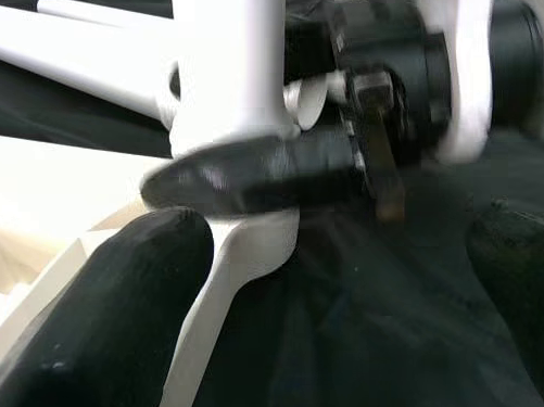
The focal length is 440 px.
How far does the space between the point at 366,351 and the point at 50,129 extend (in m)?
0.248

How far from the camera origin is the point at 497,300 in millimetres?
87

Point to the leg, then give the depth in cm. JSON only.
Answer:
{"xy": [229, 42], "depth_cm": 15.3}

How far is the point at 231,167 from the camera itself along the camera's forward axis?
13.2cm

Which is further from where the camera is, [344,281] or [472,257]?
[344,281]

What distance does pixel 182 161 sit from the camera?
0.144 meters

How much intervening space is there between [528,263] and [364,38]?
8.0cm

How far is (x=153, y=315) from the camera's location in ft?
0.229

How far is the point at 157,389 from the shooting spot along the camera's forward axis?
7.4 cm

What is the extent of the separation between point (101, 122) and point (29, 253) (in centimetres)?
14.2

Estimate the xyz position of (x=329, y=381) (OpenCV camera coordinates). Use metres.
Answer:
(0.022, 0.068, 0.169)

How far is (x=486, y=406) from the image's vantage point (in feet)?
0.529

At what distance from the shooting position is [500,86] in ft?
0.426

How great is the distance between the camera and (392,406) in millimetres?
161

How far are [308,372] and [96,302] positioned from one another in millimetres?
126

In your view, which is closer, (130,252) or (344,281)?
(130,252)

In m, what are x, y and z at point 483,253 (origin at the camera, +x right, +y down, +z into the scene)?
(0.044, 0.010, 0.089)

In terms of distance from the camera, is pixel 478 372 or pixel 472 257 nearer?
pixel 472 257
